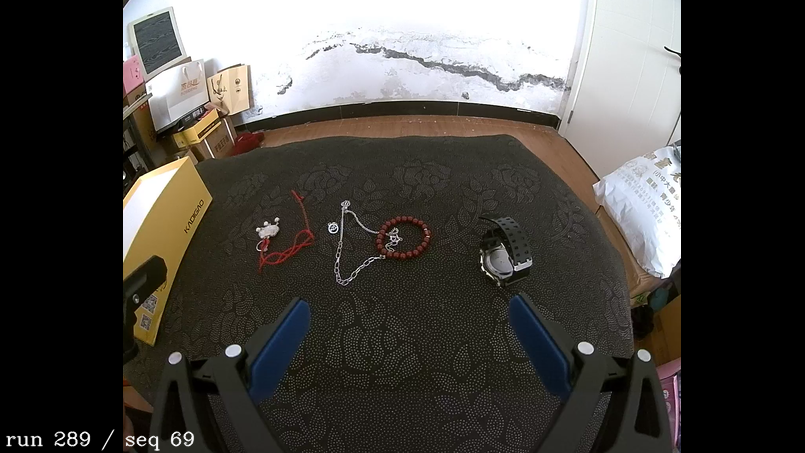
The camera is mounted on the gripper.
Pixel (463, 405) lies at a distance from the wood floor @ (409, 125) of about 148.8 cm.
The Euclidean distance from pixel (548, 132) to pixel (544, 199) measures 153.0 cm.
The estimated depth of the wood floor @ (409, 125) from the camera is 142.9 cm.
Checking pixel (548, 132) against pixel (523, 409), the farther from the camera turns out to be pixel (548, 132).
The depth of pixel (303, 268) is 27.4 cm.
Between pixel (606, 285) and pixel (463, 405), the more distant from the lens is pixel (606, 285).
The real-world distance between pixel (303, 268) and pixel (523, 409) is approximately 28.9 cm.
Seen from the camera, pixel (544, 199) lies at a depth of 34.3 cm.
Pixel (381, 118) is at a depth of 150.6 cm.
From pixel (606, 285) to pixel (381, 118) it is 156.1 cm.
